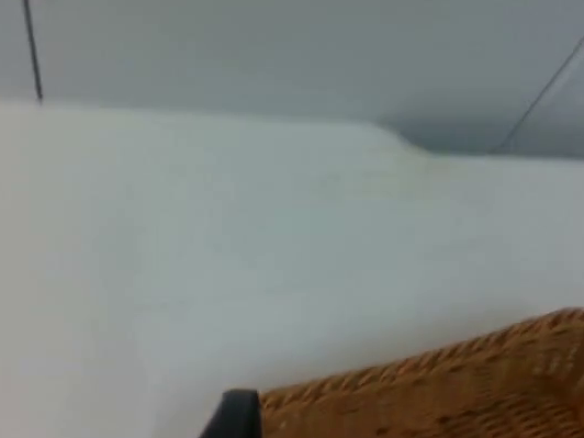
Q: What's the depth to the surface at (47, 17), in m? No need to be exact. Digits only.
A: 0.46
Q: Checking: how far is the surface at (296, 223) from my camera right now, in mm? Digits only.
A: 515
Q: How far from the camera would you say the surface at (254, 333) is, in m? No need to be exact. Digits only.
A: 0.46
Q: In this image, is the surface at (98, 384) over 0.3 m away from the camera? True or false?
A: True
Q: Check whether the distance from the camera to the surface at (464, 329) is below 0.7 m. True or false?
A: True
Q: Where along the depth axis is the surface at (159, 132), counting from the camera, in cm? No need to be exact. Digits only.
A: 53
